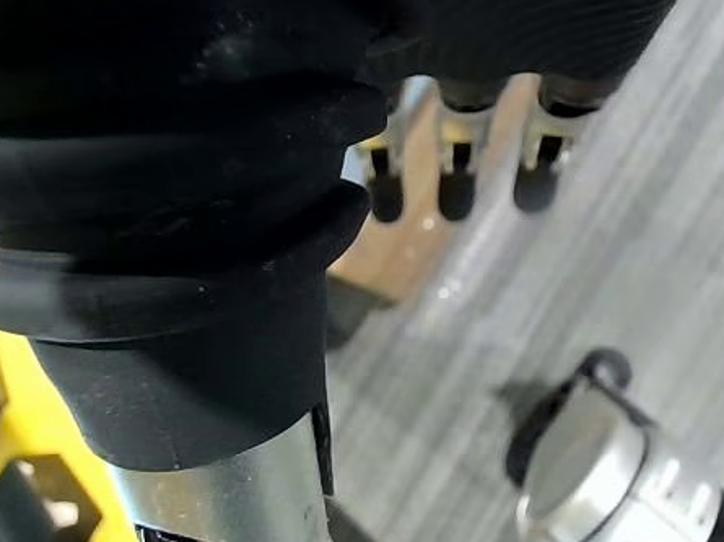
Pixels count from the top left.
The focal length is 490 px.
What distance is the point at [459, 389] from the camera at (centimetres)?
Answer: Approximately 61.7 cm
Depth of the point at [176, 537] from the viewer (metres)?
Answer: Approximately 0.067 m
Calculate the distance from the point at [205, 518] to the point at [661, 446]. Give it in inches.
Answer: Approximately 9.8 in
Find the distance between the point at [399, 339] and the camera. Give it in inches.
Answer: Approximately 26.2 in
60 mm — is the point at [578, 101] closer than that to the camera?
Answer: No
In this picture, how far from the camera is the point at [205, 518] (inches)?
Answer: Approximately 2.6 in
